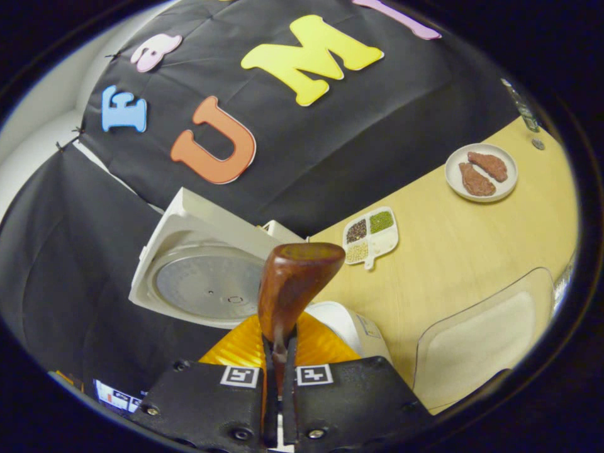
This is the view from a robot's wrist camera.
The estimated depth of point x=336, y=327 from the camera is 23.7cm.
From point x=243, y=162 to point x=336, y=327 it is 61.9cm.
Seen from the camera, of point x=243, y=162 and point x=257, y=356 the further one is point x=243, y=162.
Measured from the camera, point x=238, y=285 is 21.9cm away.
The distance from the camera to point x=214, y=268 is 18.9cm.
